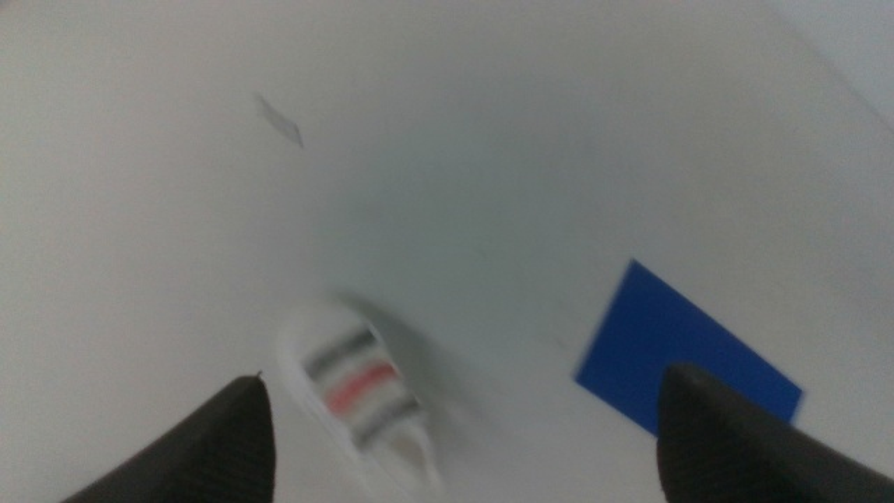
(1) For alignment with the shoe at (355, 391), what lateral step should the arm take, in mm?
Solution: 50 to the left
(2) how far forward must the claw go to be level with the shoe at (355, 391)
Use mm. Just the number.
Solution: 176
